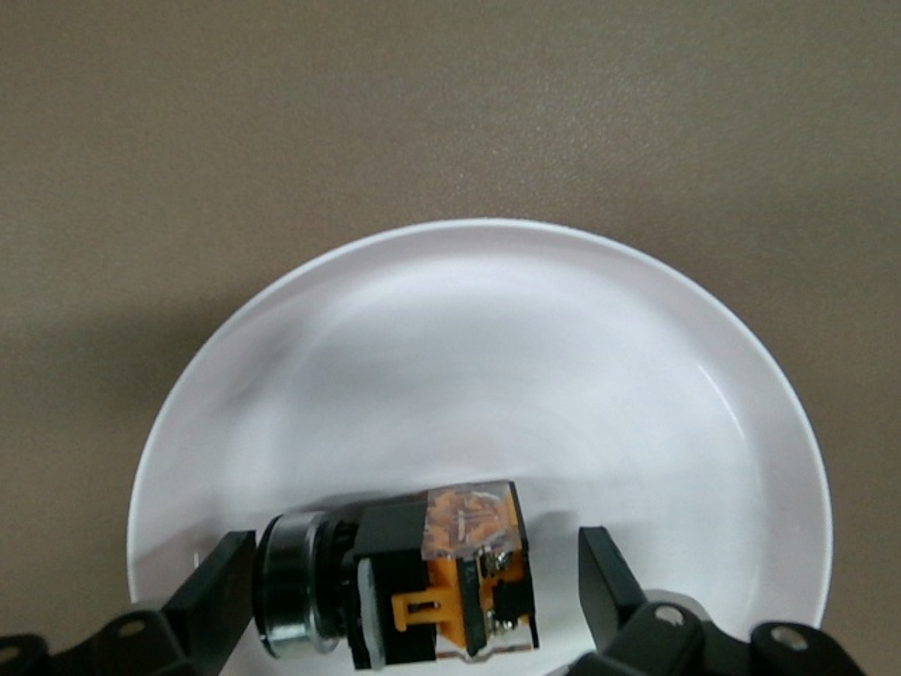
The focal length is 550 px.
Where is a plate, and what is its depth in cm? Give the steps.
Pixel: (539, 355)
Edges: (147, 446), (815, 446)
Apparent size = 815 - 147 = 668 px
Actual size: about 17.0 cm
Distance = focal length * actual size / apparent size = 550 * 17.0 / 668 = 14.0 cm
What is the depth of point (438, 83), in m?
0.141
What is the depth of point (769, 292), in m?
0.152
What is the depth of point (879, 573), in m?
0.168
